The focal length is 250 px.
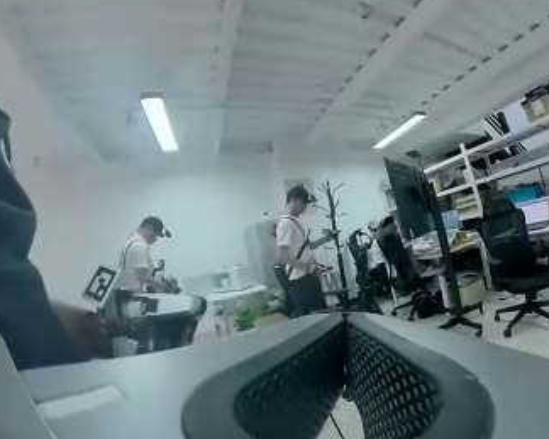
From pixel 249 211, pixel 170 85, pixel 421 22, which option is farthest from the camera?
pixel 249 211

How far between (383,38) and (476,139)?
11.880ft

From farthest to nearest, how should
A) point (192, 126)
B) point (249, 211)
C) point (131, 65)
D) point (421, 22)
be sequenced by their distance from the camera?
point (249, 211) → point (192, 126) → point (131, 65) → point (421, 22)

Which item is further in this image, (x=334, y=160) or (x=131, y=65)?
(x=334, y=160)

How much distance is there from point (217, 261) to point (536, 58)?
505.3 cm

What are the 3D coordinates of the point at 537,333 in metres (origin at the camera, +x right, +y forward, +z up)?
(1.927, 1.244, -0.986)

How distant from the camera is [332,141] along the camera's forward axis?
4.30 meters

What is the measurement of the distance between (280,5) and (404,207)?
1.87 meters

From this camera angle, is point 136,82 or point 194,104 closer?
point 136,82

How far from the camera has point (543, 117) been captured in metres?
1.56

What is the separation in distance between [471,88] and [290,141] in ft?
9.56

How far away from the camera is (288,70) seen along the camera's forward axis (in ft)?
8.00

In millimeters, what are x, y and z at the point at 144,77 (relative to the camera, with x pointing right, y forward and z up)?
(-1337, 2276, 1326)

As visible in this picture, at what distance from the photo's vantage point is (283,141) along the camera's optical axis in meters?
4.08

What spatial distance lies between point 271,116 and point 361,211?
7.042 ft

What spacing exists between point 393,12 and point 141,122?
10.269ft

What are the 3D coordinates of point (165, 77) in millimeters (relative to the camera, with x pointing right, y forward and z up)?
(-1149, 2335, 1355)

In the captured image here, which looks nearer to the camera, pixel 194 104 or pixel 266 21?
pixel 266 21

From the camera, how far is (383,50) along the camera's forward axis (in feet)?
6.54

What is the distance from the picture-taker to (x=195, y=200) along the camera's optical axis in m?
3.82

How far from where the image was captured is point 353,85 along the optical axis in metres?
2.61

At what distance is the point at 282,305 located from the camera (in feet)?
9.48

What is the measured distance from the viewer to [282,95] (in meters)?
2.92
